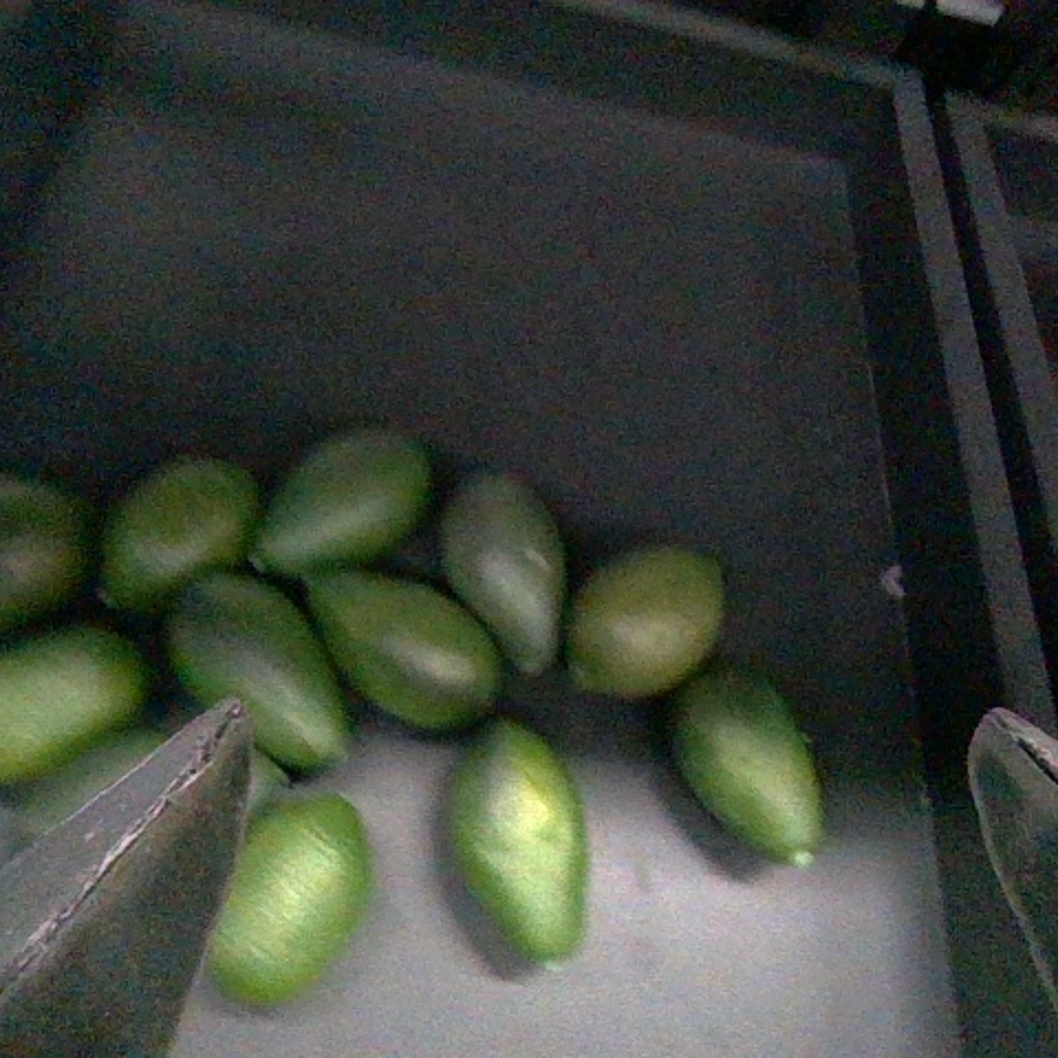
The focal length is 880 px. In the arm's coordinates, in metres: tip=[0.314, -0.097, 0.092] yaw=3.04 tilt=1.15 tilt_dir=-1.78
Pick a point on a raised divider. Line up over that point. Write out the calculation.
Raised divider: pixel (957, 441)
Going straight down, the gripper lands at: (381, 1028)
Gap right in the image ≈ 0.277 m
Gap up in the image ≈ 0.284 m
Image right, in the arm's axes = (cos(yaw), sin(yaw)) = (cos(3.04), sin(3.04)) = (-0.995, 0.101)
Image up, in the arm's axes = (-sin(yaw), cos(yaw)) = (-0.101, -0.995)
Move = gap right × image right + gap up × image up = 0.277 × (-0.995, 0.101) + 0.284 × (-0.101, -0.995) = (-0.304, -0.255) m
Goal = tip + move = (0.314, -0.097) + (-0.304, -0.255) = (0.010, -0.352) m
Distance to move = √((-0.304)² + (-0.255)²) = 0.397 m
Lined up before moving (within 0.02 m)? 0.397 ≥ 0.02, so no
